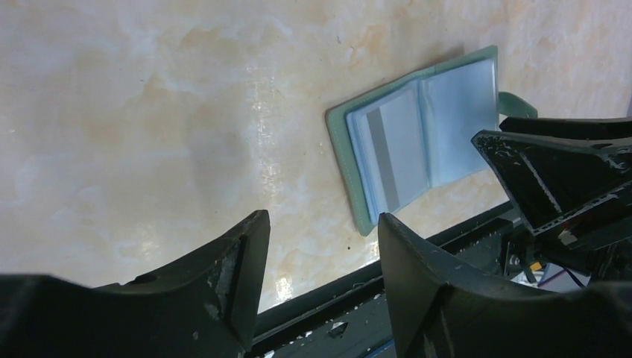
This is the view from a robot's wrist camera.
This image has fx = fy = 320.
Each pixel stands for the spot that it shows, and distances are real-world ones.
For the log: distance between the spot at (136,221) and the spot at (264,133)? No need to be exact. 8 cm
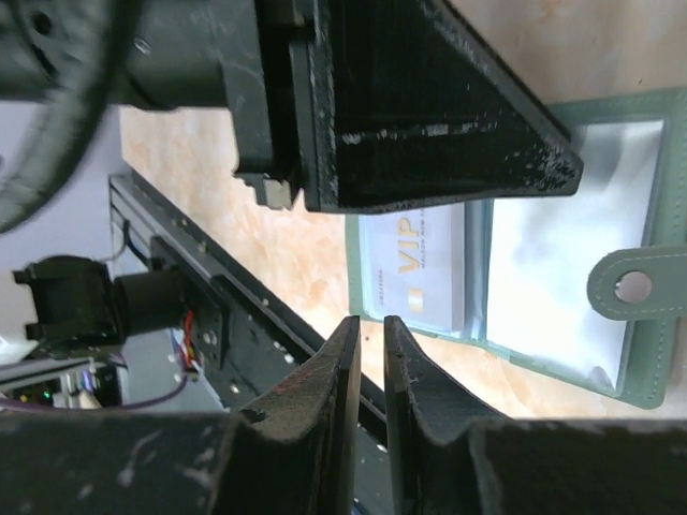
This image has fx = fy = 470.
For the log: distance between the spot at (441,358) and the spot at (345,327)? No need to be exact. 12 cm
